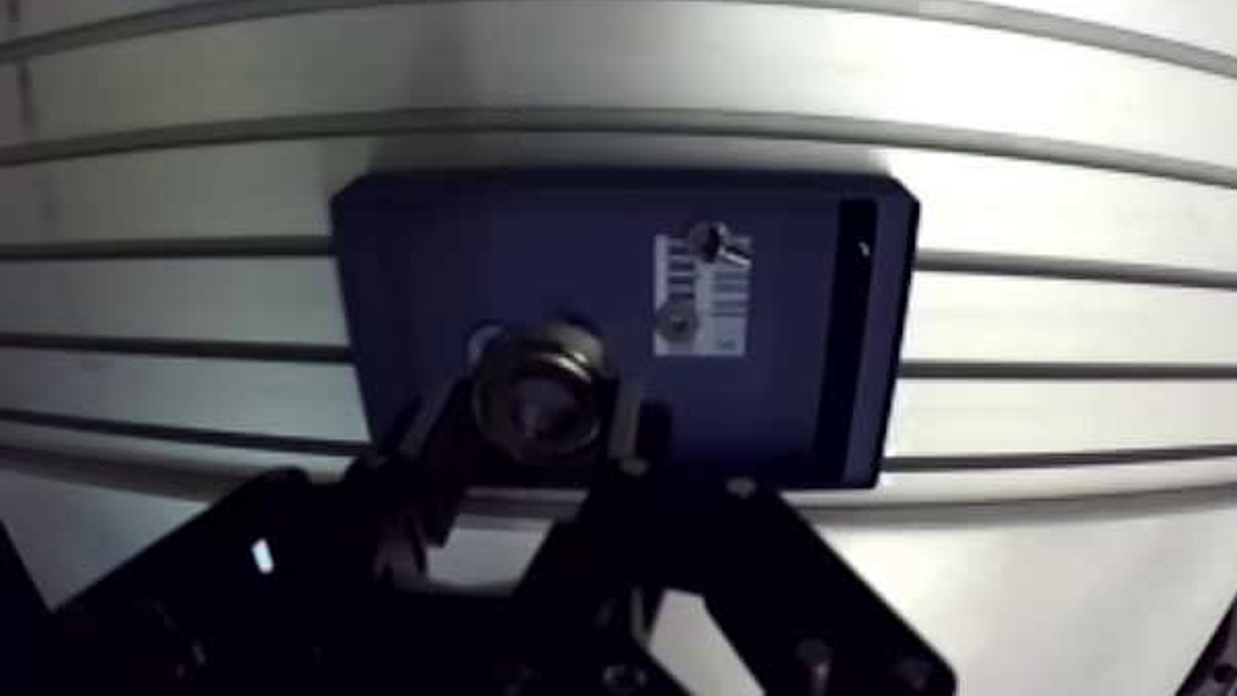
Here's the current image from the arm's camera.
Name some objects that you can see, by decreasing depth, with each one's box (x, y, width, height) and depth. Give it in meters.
metal screw: [654, 300, 46, 45]; 0.308 m
purple plastic part: [332, 168, 587, 321]; 0.295 m
metal screw: [685, 222, 66, 47]; 0.292 m

